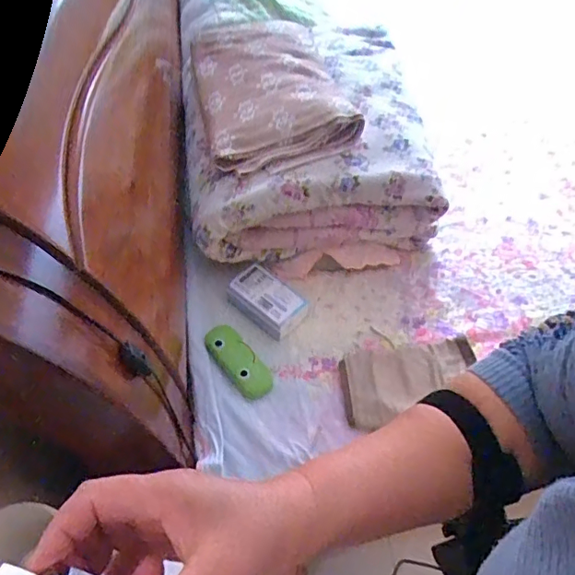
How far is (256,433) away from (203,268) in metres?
0.332

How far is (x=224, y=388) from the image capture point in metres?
0.932

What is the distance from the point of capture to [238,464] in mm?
871

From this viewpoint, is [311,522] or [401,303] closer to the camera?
[311,522]

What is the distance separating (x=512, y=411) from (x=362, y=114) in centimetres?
75.3

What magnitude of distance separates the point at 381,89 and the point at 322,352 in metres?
0.577

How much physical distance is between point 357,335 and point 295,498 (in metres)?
0.753

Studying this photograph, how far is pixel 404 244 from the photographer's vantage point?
1.127 meters

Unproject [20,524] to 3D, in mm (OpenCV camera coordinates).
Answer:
(-299, 266, 583)

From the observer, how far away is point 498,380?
358mm

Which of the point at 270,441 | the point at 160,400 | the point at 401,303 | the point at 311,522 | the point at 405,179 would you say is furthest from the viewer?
the point at 401,303

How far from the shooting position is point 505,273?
1.125 meters

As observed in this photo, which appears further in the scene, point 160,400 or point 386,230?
point 386,230

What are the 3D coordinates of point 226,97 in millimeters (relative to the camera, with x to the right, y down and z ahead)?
(-126, -390, 1069)

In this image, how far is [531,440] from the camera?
13.39 inches

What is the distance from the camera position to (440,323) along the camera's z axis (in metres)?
1.053

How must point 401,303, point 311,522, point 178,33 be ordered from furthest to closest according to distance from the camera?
point 178,33, point 401,303, point 311,522

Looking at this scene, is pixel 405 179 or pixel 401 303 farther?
pixel 401 303

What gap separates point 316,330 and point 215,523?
0.773m

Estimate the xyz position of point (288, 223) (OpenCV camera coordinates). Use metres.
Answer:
(0.003, -0.124, 1.009)

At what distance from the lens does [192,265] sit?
1005 mm

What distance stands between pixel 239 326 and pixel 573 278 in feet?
2.343

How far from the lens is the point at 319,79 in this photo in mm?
1092
